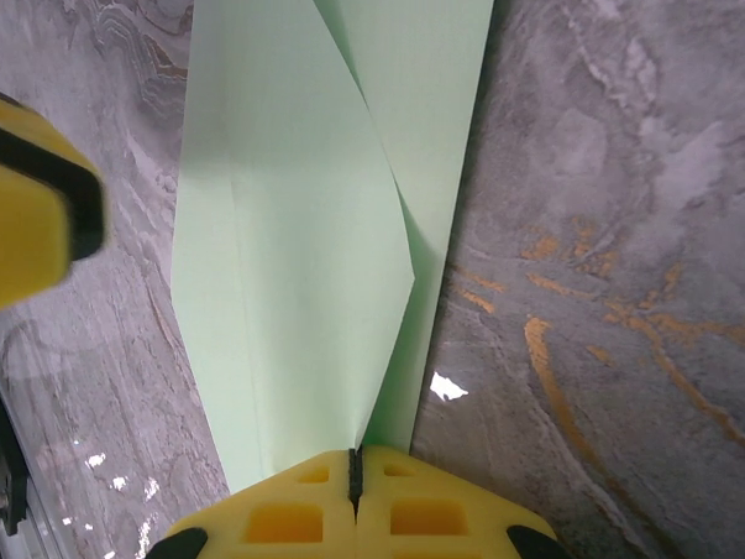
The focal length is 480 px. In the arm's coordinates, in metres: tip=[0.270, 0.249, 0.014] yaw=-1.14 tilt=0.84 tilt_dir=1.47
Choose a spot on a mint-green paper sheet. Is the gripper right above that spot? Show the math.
Mint-green paper sheet: pixel (329, 108)
Where the gripper would land: (372, 466)
Offset right in the picture ~ -0.005 m
Offset up in the picture ~ 0.071 m
Picture right, in the arm's axes = (cos(yaw), sin(yaw)) = (cos(-1.14), sin(-1.14)) = (0.418, -0.909)
Picture up, in the arm's axes = (-sin(yaw), cos(yaw)) = (0.909, 0.418)
Move = offset right * picture right + offset up * picture up = -0.005 * (0.418, -0.909) + 0.071 * (0.909, 0.418) = (0.062, 0.034) m
Goal = tip + move = (0.270, 0.249) + (0.062, 0.034) = (0.332, 0.283) m
Length of the move = sqrt(0.062**2 + 0.034**2) = 0.071 m
Lined up (within 0.02 m)? 0.071 >= 0.02, so no
